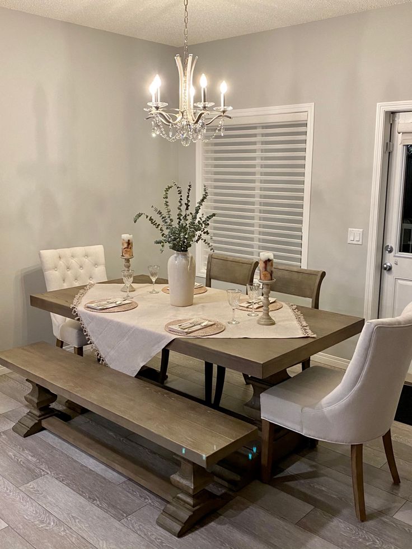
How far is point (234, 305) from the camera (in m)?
2.873
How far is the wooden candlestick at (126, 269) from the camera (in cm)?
365.2
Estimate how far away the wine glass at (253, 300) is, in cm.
306.2
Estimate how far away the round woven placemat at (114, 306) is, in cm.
319.0
